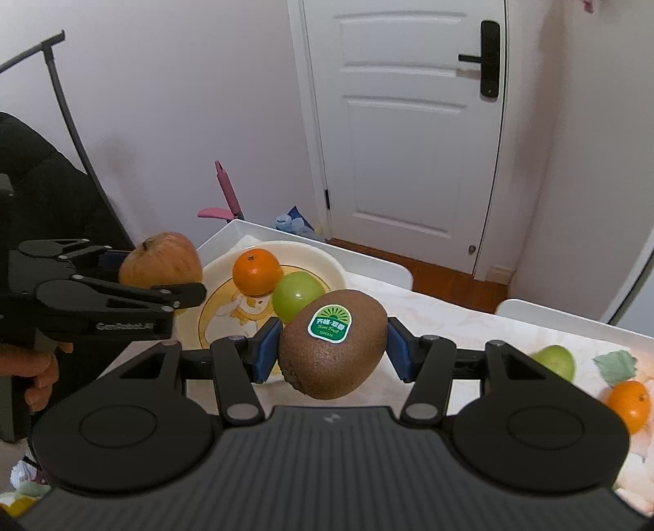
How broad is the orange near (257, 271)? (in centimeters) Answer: 5.8 cm
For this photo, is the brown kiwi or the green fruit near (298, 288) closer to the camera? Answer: the brown kiwi
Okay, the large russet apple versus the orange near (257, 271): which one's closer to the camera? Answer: the large russet apple
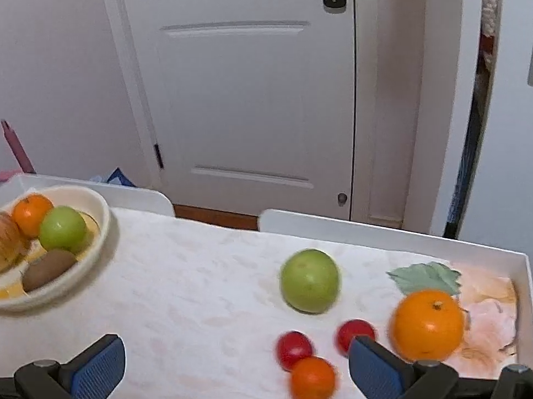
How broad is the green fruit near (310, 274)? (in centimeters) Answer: 4.9 cm
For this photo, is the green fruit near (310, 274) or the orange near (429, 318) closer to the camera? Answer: the orange
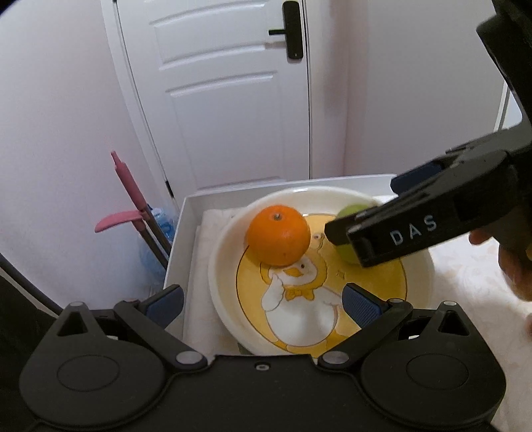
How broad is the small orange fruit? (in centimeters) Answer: 5.5 cm
